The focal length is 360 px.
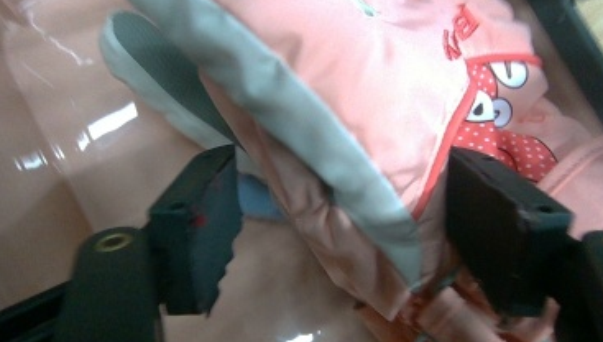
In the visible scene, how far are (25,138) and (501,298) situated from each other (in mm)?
161

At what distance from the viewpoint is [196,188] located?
0.259ft

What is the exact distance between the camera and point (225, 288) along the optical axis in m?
0.154

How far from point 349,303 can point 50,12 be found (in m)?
0.188

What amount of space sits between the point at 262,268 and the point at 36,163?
97 millimetres

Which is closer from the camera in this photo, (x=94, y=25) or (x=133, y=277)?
(x=133, y=277)

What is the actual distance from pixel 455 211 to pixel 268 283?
0.326ft

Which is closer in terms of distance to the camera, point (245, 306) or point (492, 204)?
point (492, 204)

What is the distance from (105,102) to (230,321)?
0.108 meters

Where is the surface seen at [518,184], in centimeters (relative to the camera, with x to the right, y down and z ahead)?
(4.4, 0.3, 7.1)

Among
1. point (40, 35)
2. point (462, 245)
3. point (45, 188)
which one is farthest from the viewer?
point (40, 35)

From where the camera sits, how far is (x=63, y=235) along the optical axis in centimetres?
12.6

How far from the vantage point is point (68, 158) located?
0.480 ft

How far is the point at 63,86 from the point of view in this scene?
151 millimetres

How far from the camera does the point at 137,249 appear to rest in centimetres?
6.7

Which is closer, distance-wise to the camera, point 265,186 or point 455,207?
point 455,207

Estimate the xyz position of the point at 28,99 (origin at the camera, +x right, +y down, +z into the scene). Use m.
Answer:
(-0.113, -0.030, 0.147)

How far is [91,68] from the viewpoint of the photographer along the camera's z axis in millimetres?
156

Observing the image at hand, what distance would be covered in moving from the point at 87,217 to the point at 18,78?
0.065 meters

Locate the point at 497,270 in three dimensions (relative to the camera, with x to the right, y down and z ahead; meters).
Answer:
(0.039, 0.020, 0.071)

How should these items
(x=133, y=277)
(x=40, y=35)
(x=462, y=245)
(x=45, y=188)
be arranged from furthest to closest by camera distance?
(x=40, y=35) → (x=45, y=188) → (x=462, y=245) → (x=133, y=277)

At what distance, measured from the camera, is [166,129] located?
0.160 m

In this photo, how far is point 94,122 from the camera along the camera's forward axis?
0.498 feet
